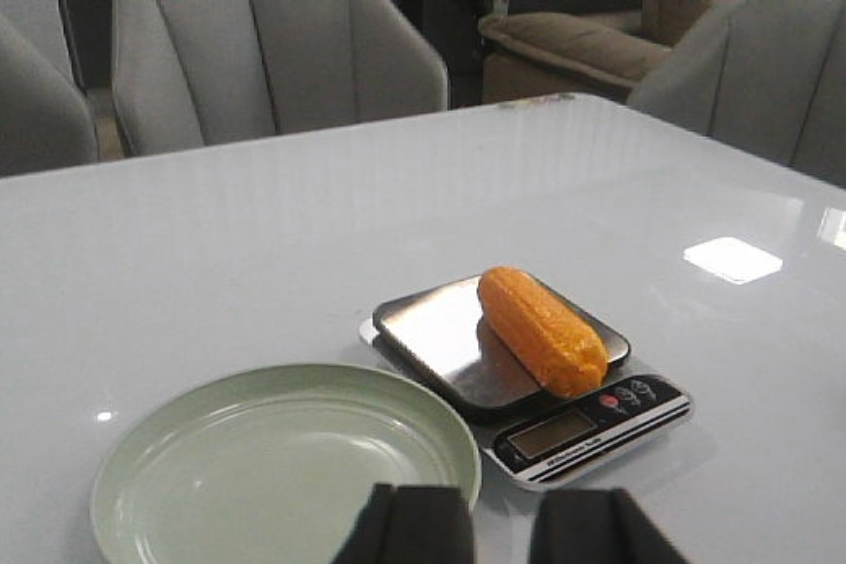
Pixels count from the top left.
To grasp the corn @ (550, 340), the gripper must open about 4.5 centimeters.
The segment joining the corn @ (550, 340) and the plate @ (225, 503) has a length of 20.3 centimeters.
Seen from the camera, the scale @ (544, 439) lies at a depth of 47.4 centimeters.
